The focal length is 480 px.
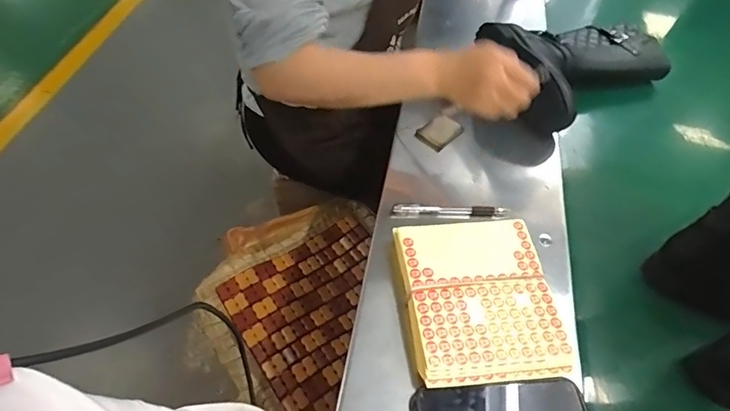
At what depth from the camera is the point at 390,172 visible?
27.80 inches

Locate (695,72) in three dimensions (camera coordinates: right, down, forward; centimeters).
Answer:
(108.2, -43.4, 157.2)

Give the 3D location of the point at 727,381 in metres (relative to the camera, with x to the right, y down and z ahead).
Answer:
(0.387, 0.188, 0.514)

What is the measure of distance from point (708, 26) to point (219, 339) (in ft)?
5.389

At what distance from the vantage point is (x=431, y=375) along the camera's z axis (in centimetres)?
47.1

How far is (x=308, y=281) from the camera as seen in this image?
84.2 cm

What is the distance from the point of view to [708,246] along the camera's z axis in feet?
1.799

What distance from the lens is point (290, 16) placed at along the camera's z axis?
60.6cm

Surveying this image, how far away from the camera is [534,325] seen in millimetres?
507

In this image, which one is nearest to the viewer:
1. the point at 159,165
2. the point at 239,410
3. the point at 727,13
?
the point at 239,410

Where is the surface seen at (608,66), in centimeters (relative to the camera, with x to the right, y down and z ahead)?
(40.6, -23.1, 80.2)

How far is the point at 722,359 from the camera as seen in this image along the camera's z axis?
0.513m

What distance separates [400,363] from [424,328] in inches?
1.73

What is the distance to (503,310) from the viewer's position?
51.7cm

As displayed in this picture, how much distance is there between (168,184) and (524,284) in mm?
1611

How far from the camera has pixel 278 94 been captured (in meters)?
0.666

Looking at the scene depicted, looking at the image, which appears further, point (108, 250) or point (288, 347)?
point (108, 250)

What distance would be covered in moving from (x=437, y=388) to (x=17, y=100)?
69.59 inches

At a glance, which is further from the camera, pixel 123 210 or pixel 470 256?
pixel 123 210

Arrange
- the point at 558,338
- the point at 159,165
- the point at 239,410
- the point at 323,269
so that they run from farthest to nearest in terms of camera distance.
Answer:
the point at 159,165, the point at 323,269, the point at 558,338, the point at 239,410

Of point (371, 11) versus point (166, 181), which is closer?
point (371, 11)

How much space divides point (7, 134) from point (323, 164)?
1.409m

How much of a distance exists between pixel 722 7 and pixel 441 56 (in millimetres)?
1328
